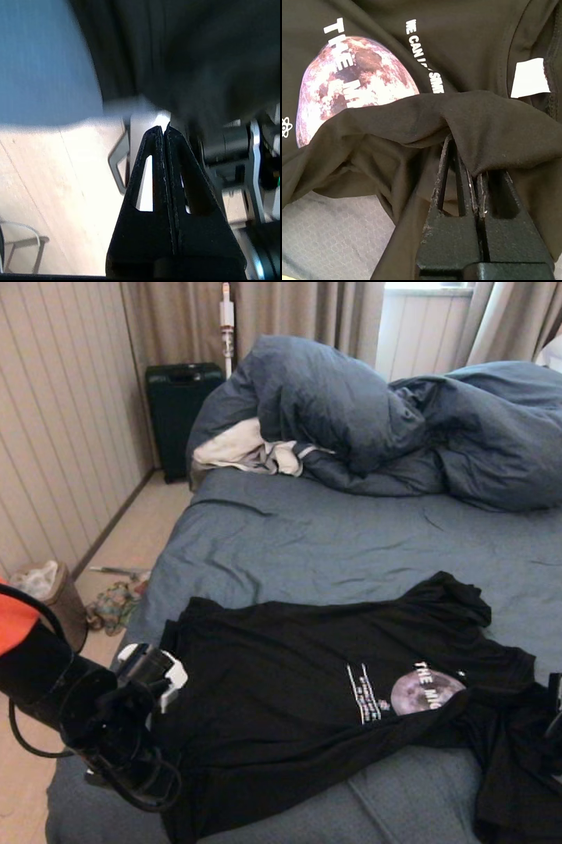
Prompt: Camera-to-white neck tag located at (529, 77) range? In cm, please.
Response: 16.7 cm

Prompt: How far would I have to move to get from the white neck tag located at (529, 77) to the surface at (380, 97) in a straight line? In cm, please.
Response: 12.0 cm

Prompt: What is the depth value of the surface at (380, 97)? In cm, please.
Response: 21.5 cm

